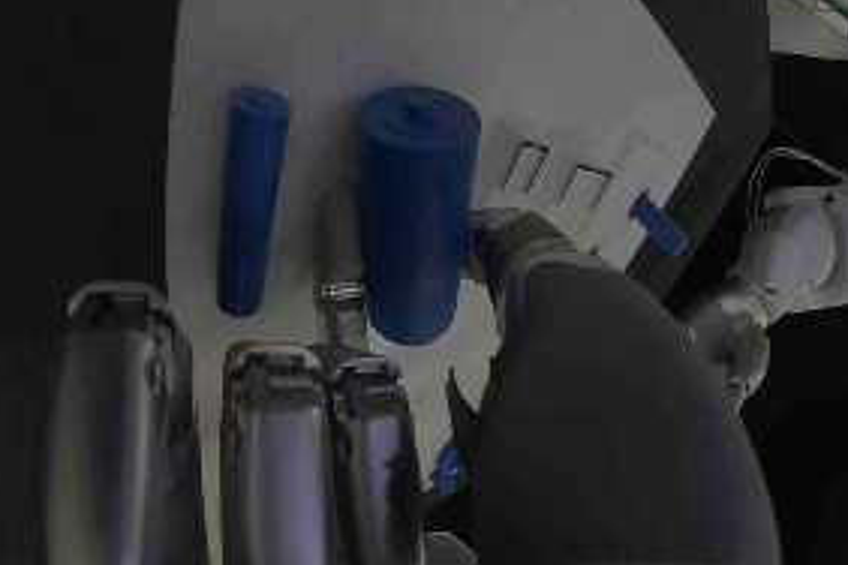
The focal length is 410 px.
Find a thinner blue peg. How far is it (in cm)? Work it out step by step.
Pixel: (254, 199)
Edges: (240, 317), (262, 87)
Apparent size = √((262 - 240)² + (317 - 87)²) = 231 px
True size ≈ 4.8 cm
Depth = focal length · true size / apparent size = 410 · 4.8 / 231 = 8.5 cm
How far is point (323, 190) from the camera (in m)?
0.111
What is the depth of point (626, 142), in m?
0.212
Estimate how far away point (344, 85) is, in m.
0.096
